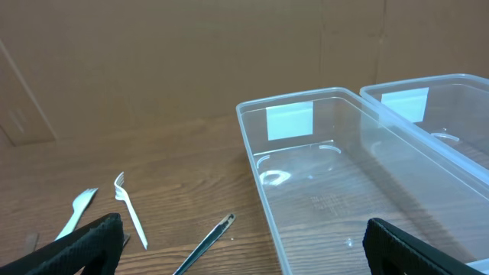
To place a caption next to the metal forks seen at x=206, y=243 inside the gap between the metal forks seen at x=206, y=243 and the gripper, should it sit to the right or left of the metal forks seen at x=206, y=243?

right

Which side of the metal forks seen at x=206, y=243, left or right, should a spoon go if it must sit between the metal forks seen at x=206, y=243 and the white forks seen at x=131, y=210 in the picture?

left

